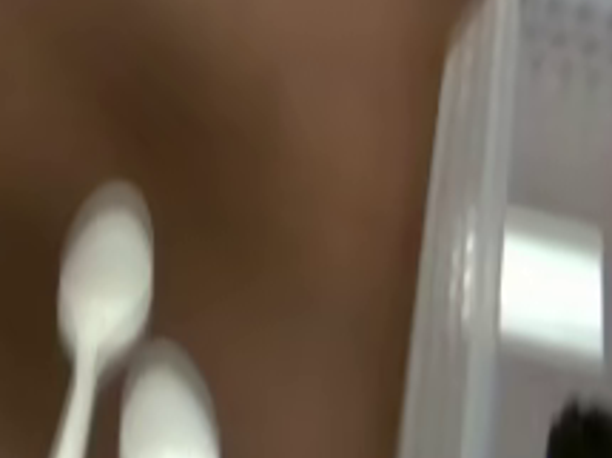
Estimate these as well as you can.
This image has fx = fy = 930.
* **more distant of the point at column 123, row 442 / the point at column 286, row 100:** point at column 286, row 100
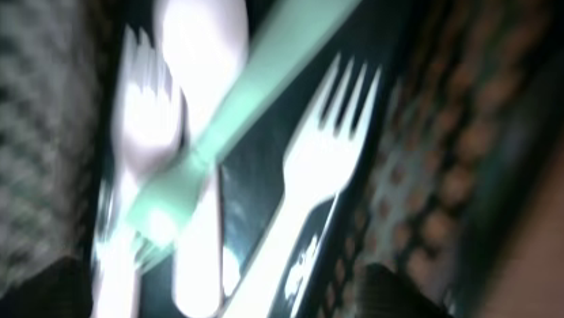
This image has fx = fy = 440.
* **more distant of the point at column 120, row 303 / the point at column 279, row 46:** point at column 120, row 303
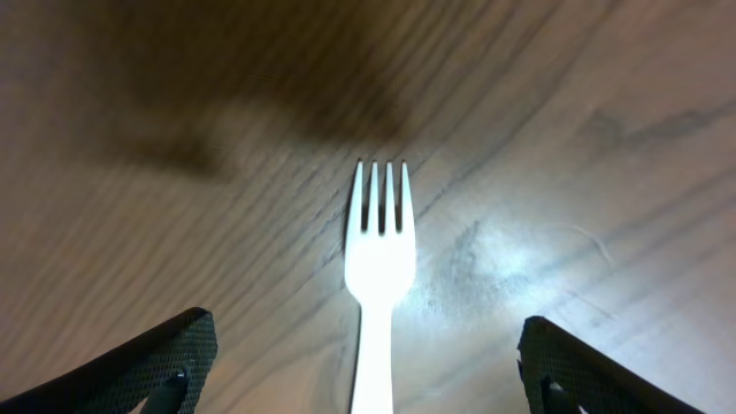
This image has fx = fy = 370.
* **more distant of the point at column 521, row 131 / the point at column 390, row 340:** point at column 390, row 340
